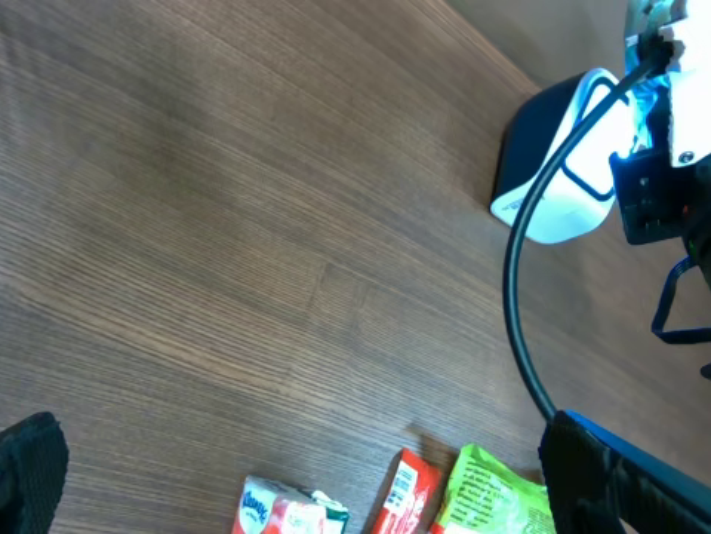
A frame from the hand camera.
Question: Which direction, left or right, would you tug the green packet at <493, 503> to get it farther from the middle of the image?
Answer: right

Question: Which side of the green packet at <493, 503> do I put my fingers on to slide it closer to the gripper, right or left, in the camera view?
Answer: right

